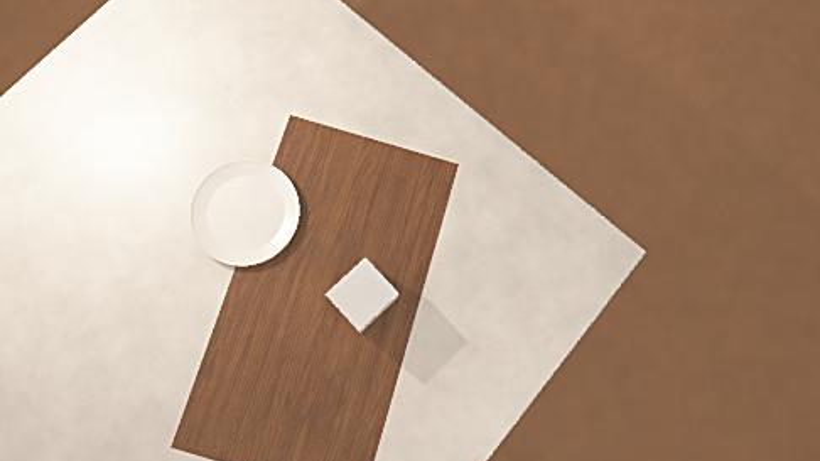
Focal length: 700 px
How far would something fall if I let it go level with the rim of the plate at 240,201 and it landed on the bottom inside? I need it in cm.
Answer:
1.0cm.
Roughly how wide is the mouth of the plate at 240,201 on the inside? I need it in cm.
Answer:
16.9cm.
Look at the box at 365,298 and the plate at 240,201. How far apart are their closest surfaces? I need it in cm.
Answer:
10.5cm.
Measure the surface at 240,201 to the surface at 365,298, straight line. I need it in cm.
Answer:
26.7cm.
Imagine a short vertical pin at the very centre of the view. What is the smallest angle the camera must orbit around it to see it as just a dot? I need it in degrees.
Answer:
10 deg.
